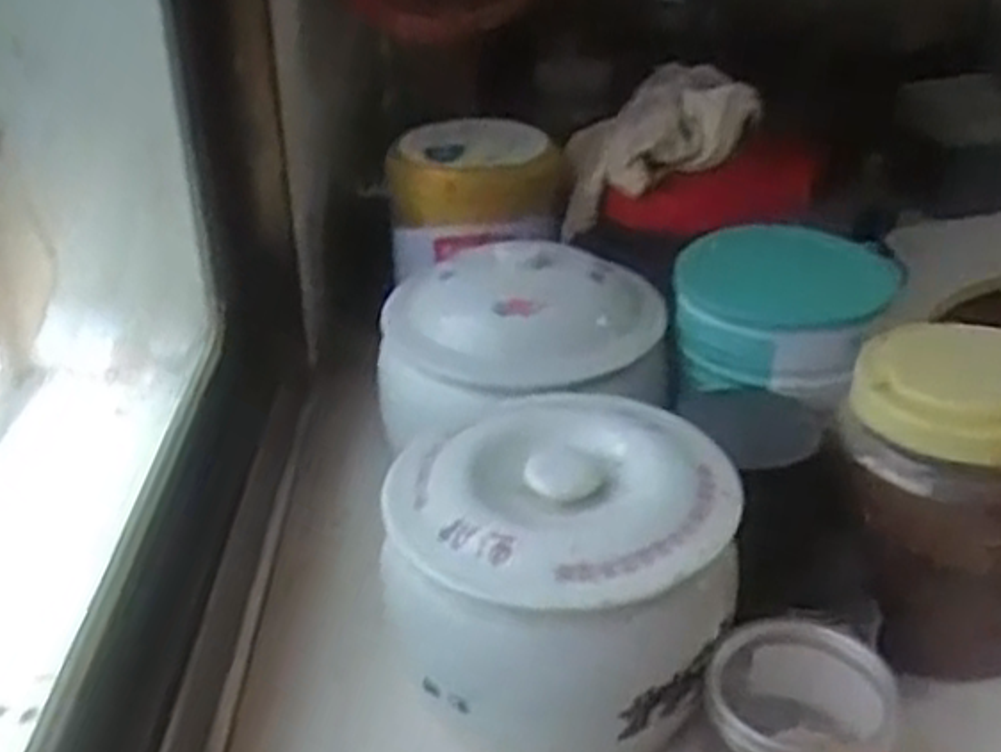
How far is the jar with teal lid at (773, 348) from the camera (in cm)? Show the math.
Opposite edges: (784, 225), (784, 467)
True span: about 15.1 cm
Span in the image = 467 - 225 = 242 px
Focal length: about 1210 px
Depth = focal length * true span / span in the image = 1210 * 15.1 / 242 = 75.5 cm
